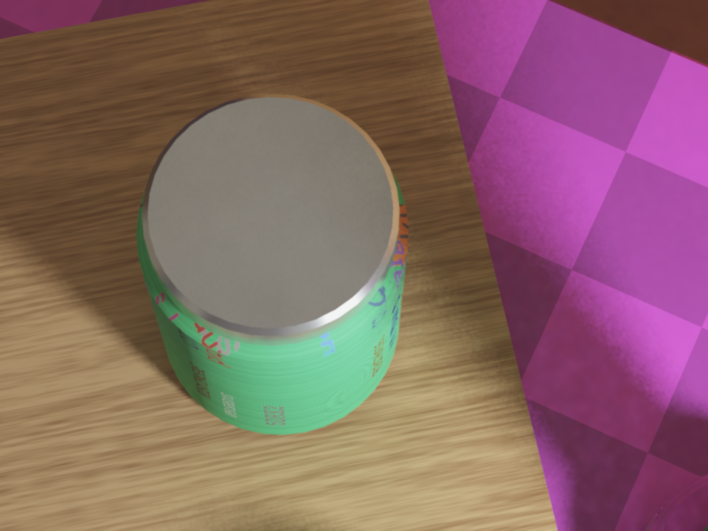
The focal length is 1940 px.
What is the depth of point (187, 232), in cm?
61.0
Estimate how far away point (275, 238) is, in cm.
60.9
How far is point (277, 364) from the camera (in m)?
0.620
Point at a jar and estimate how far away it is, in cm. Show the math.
Position in the image: (275, 262)
Endpoints: (151, 301), (407, 223)
Size in pixels = √((407 - 151)² + (301 - 223)²) = 268 px
Real size ≈ 8.7 cm
Distance from the camera = focal length · real size / size in pixels = 1940 · 8.7 / 268 = 63.0 cm
